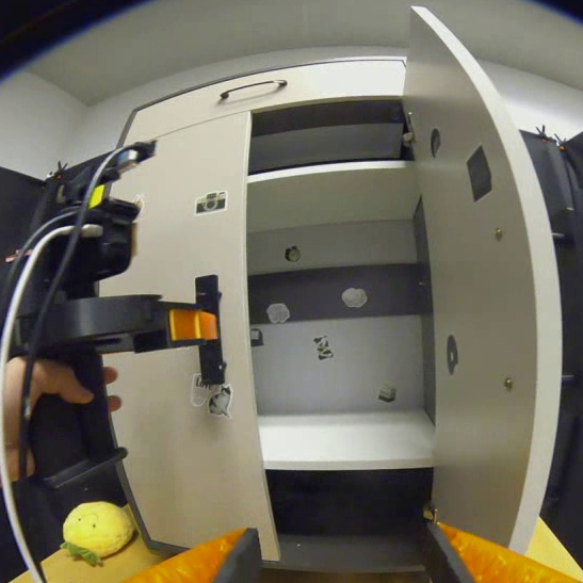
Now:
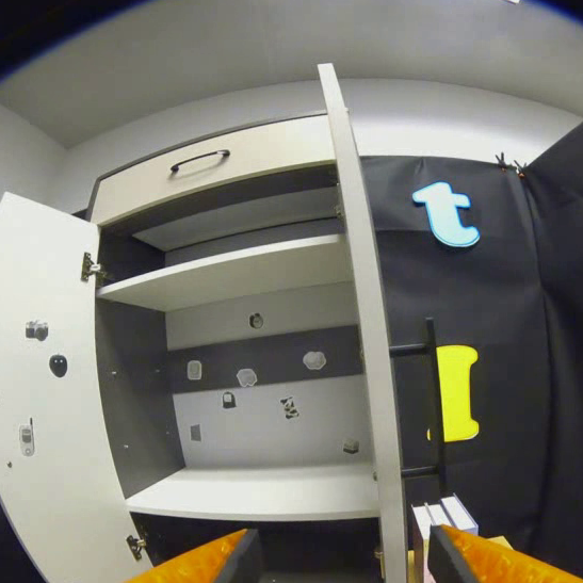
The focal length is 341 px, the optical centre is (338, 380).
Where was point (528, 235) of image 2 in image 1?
[566, 203]
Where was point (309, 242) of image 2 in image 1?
[372, 166]
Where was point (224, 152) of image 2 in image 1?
[280, 82]
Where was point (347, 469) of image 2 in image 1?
[387, 417]
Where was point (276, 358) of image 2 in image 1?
[311, 294]
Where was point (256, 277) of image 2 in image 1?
[302, 204]
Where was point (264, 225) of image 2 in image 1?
[308, 160]
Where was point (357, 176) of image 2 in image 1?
[483, 73]
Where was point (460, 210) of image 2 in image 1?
hidden
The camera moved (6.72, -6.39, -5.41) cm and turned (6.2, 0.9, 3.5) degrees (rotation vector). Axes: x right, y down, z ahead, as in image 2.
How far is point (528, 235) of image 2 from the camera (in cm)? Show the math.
Match in image 1: (566, 203)
Lens distortion: too large to triangulate
Depth ≈ 92.4 cm
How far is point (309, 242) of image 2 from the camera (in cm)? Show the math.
Match in image 1: (372, 166)
Lens distortion: too large to triangulate
Depth ≈ 49.6 cm
